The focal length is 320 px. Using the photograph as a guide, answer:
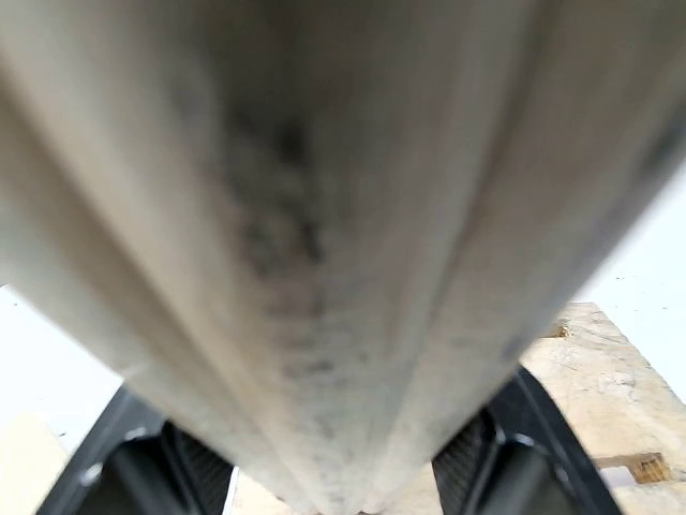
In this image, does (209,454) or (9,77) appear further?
(209,454)

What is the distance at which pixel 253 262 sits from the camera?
3.6 cm

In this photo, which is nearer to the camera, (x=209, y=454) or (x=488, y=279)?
(x=488, y=279)

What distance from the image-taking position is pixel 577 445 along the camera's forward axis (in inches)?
2.05

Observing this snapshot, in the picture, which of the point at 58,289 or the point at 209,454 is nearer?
the point at 58,289

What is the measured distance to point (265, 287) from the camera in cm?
3.9

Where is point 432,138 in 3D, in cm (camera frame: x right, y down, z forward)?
(0.8, -1.3, 3.1)

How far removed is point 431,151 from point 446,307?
0.021 m

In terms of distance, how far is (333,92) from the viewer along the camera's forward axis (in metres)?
0.028

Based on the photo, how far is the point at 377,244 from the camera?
36mm

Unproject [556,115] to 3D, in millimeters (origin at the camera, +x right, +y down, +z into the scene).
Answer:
(20, -15, 31)

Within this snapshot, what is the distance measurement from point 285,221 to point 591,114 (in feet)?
0.103

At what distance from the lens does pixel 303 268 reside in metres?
0.038

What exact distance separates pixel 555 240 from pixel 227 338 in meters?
0.043

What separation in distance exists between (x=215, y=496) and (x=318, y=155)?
0.231 ft

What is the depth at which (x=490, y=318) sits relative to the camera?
0.045m

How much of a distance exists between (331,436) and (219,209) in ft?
0.150

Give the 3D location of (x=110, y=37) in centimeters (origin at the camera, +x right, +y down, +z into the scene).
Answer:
(-2.0, -2.0, 2.7)

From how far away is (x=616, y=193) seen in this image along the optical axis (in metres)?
0.035

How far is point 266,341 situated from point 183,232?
1.8 centimetres

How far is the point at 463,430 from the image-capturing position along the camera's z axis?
0.061 m
